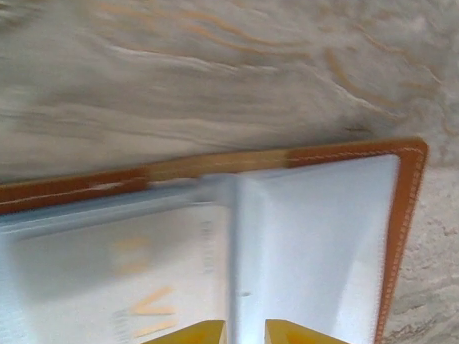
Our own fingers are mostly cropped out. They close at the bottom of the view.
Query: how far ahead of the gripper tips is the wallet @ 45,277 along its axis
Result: 0.8 cm
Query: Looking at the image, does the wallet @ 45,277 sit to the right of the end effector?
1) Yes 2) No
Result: 2
